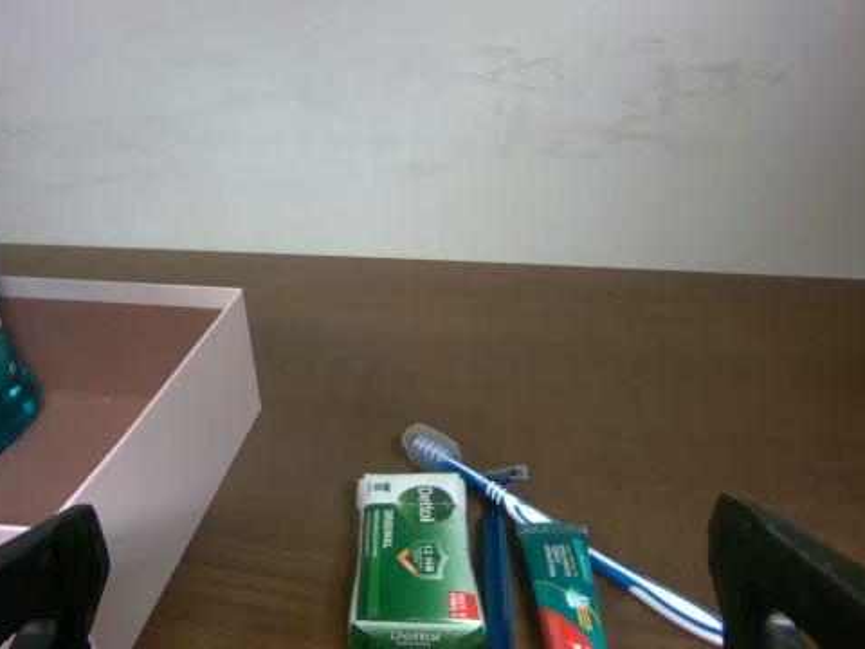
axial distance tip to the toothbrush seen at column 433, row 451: 201 millimetres
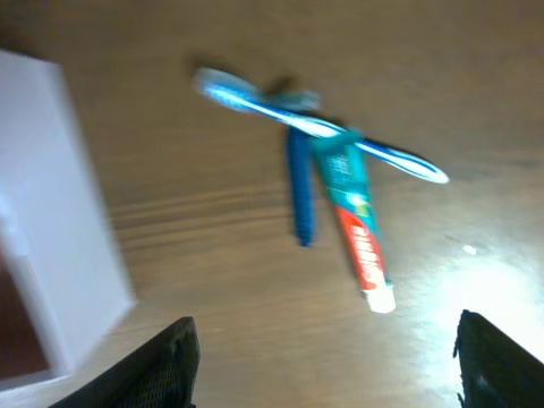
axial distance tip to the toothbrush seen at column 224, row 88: 191 millimetres
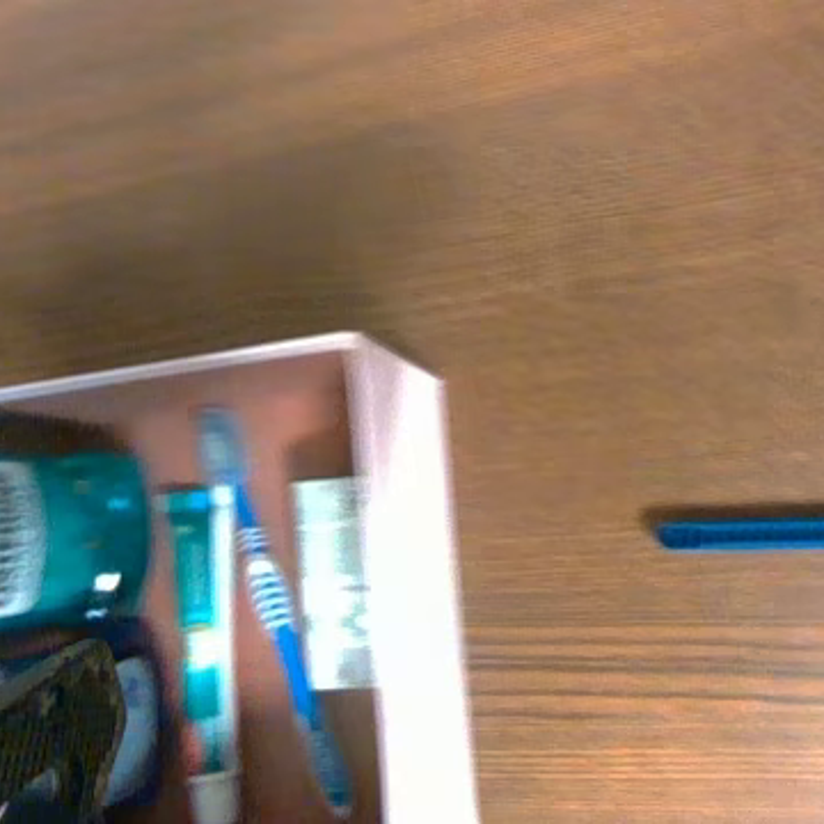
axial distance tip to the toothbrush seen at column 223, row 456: 235 millimetres
